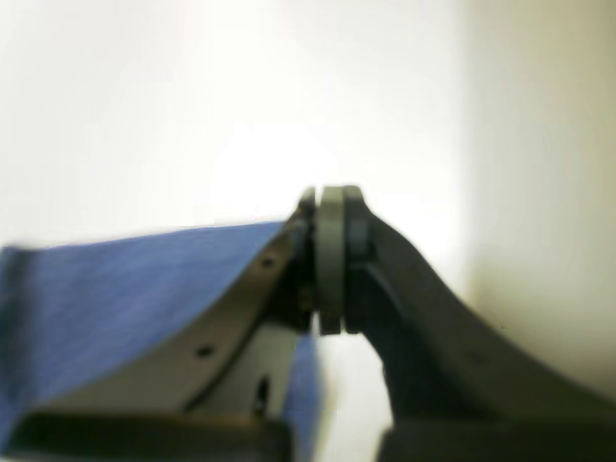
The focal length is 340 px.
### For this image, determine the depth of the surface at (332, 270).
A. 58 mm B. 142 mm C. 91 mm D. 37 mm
C

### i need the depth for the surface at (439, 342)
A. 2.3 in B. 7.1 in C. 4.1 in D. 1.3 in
A

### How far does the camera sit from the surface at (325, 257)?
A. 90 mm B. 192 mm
A

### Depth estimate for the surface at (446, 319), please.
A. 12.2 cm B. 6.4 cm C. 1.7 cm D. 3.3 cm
B

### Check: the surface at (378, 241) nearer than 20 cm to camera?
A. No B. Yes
B

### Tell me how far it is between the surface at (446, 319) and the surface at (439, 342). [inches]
0.3 in

